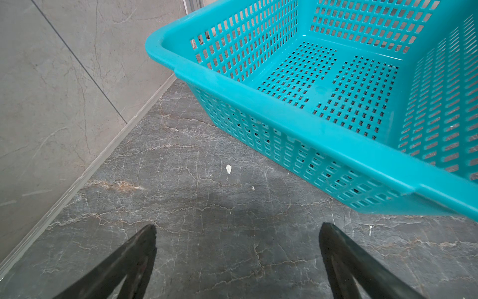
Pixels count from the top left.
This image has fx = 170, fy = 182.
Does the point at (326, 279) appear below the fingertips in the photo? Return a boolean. True.
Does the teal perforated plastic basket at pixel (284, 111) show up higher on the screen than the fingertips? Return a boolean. True.
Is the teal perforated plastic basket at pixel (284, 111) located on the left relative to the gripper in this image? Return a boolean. False
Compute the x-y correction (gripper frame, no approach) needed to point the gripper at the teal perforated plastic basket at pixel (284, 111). 24 millimeters to the right, 63 millimeters up.
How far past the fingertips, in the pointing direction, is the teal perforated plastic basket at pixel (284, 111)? Approx. 21 millimeters.
